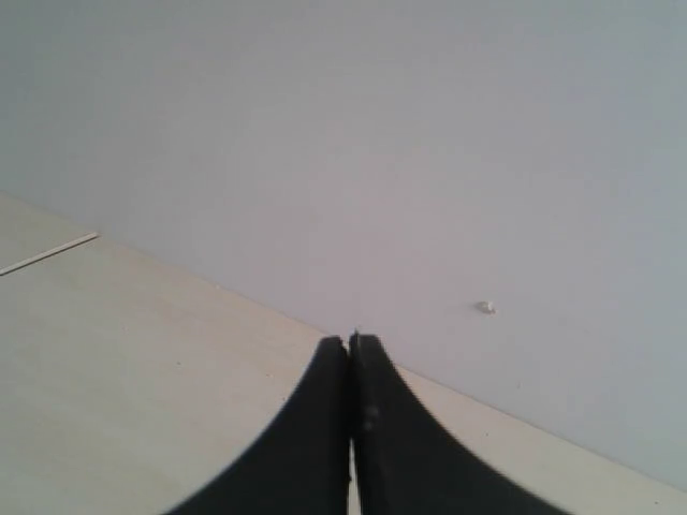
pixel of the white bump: [485, 307]
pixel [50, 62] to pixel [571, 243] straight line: 26.9 inches
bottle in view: no
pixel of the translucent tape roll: not in this picture
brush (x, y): no brush in view
